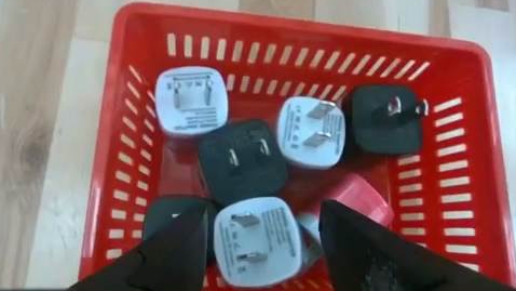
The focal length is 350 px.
Suppose the picture is drawn on a screen starting at its bottom row. Which shows up first, the white plug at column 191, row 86 or the adapter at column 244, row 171? Answer in JSON. -> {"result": "the adapter"}
In pixel coordinates where y counts downward from the top row, which of the white plug or the adapter has the larger y value? Answer in JSON. -> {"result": "the adapter"}
